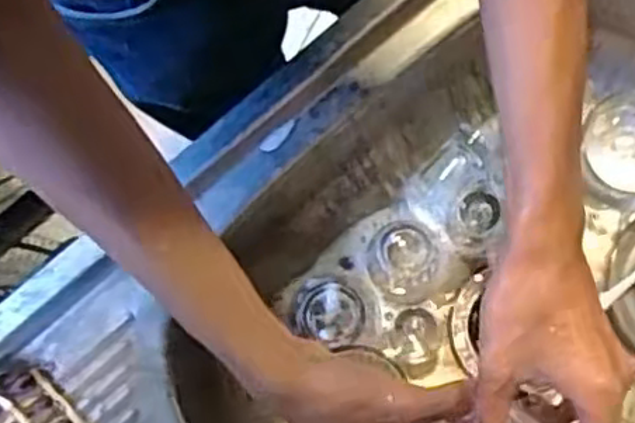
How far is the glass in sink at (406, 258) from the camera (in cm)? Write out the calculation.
Edge pixels: (406, 221), (406, 305)
Actual span ~ 6.6 cm
Apparent span = 305 - 221 = 84 px
Focal length ~ 830 px
Depth = focal length * actual span / apparent span = 830 * 6.6 / 84 = 65.2 cm
